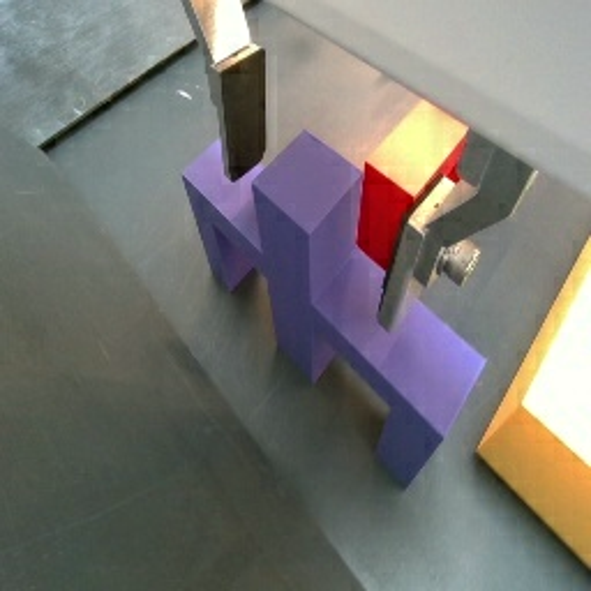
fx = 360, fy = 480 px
Please tell me the depth of the point at 425,275 as seen from the camera. -> About 116 mm from the camera.
Say the depth of the point at 245,566. -> Looks like 132 mm.
Checking: how far is the point at 425,275 from the point at 511,488? -> About 114 mm, straight-line.
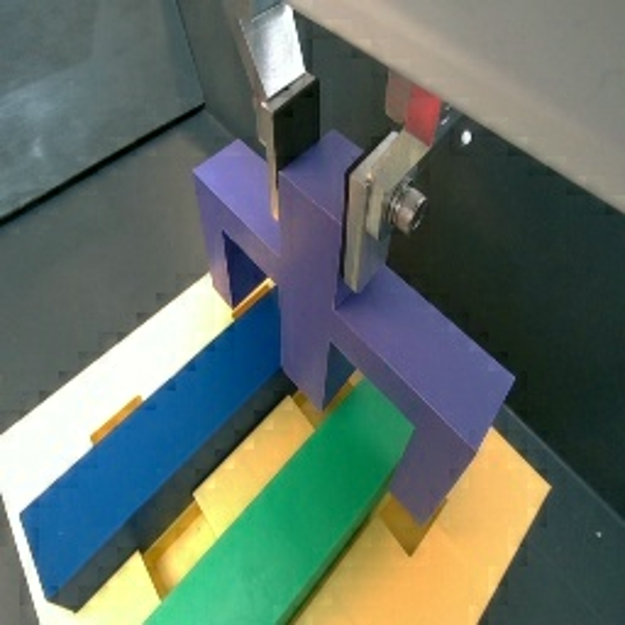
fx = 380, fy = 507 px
Please tell me the depth of the point at 318,54 as seen from the camera. -> About 322 mm from the camera.
Say the depth of the point at 186,133. -> Looks like 459 mm.
Checking: how far is the point at 328,401 from the point at 318,54? -> About 235 mm, straight-line.
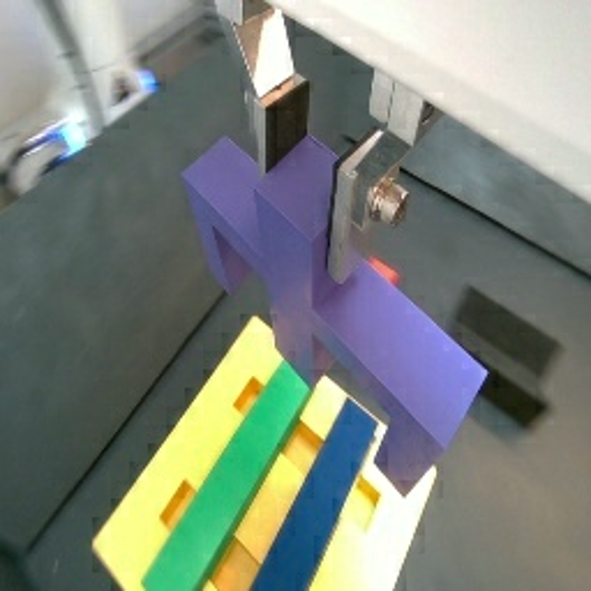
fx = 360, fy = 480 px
Please tell me the depth of the point at 462,248 as seen from the camera. -> About 552 mm from the camera.
Say the depth of the point at 266,243. -> Looks like 165 mm.
Checking: how far is the point at 266,243 from the point at 241,358? -> About 254 mm, straight-line.
